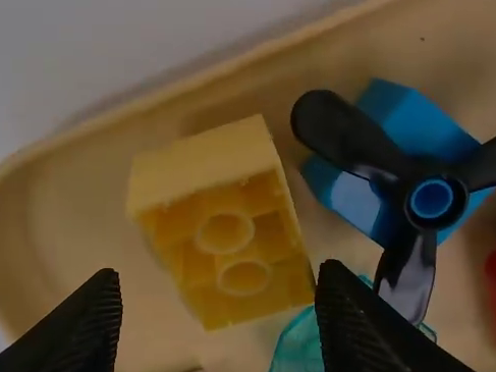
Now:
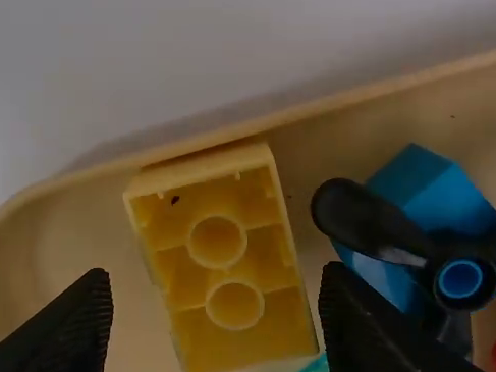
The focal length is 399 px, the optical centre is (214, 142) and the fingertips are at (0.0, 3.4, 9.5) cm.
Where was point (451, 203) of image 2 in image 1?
[429, 131]
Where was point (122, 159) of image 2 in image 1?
[109, 112]
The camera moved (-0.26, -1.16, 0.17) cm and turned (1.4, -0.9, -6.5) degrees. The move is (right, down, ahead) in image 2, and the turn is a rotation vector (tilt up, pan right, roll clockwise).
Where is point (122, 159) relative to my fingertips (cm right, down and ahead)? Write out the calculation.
Same point in image 1: (109, 112)
Lens distortion: small
Corrected for the turn = (109, 112) rotated by (-1.4, 0.9, 6.5) degrees = (119, 111)
Disparity in y = 111 - 159 = -48 px
Pixels from centre = 111 - 142 = -31 px
Depth = (focal length * move down - pixels from centre * move ahead) / disparity = (399 * (-1.16) - (-31) * 0.17) / (-48) = (-462.84 - (-5.27)) / (-48) = -457.57 / (-48) = 9.5 cm
Right of the camera = (x - centre x) * depth / focal length = (122 - 214) * 9.5 / 399 = -2.2 cm
Down from the camera = (y - centre y) * depth / focal length = (159 - 142) * 9.5 / 399 = 0.4 cm
Offset = (right, down, depth) - fingertips = (-2.2, 0.4, 9.5) - (0.0, 3.4, 9.5) = (-2.2, -3.0, 0.0) cm
Is that point where the fingertips would close? no
